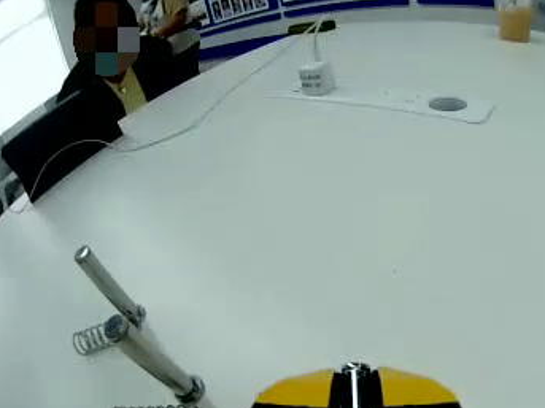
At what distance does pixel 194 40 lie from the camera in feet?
7.566

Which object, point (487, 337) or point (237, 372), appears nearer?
point (487, 337)

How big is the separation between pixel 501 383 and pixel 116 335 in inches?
5.94

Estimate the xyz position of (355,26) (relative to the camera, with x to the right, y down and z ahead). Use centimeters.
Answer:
(22.0, -54.0, 88.5)

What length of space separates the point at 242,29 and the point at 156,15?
1.274 meters

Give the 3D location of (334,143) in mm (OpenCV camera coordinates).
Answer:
(54, -54, 292)

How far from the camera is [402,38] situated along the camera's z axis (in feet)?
1.979

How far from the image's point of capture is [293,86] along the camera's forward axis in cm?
47.5

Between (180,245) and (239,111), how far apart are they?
0.853ft

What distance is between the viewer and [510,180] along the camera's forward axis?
0.602 ft

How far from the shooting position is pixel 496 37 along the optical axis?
0.512 metres

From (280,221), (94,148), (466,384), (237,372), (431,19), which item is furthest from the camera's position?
(431,19)

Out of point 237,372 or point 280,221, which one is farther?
point 280,221

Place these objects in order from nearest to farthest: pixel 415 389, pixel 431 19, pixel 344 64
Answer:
pixel 415 389 → pixel 344 64 → pixel 431 19

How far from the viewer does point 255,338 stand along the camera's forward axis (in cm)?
15.8

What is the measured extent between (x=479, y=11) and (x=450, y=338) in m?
2.085

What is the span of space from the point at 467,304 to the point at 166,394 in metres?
0.157

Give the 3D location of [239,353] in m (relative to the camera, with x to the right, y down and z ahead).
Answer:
(-0.020, 0.073, 0.154)

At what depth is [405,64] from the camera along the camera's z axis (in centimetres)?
44.1

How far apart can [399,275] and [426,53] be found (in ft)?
1.541

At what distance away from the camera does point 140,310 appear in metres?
0.196

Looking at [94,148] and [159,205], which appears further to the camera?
[94,148]

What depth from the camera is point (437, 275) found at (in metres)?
0.149
